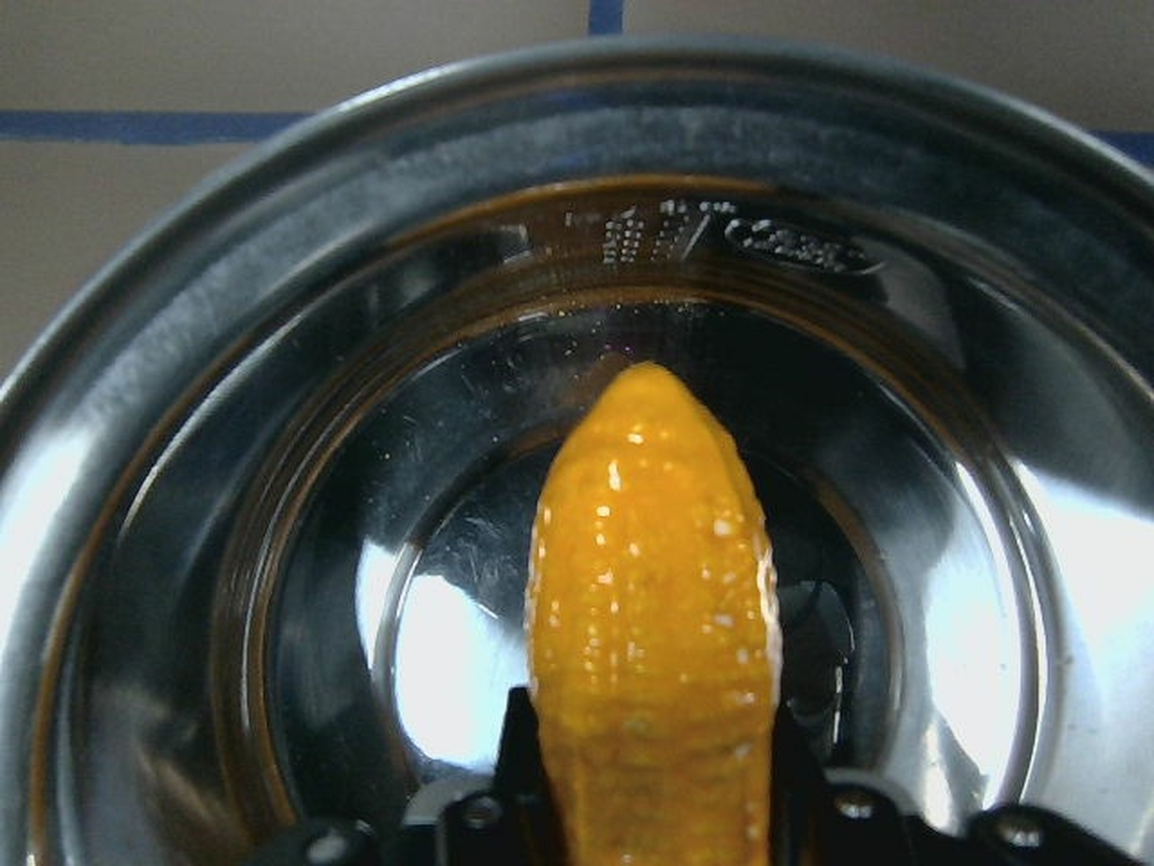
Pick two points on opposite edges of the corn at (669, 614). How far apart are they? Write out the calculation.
True size ≈ 3.6 cm
Edge pixels: (527, 614), (776, 614)
Size in the image = 776 - 527 = 249 px
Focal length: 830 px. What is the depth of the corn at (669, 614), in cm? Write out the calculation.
Distance from the camera = focal length × true size / size in the image = 830 × 3.6 / 249 = 12.0 cm
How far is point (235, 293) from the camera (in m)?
0.13
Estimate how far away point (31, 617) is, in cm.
13.2
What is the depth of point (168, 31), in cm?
24.5
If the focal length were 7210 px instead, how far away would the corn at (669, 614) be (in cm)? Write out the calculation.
Distance from the camera = focal length × true size / size in the image = 7210 × 3.6 / 249 = 104.2 cm
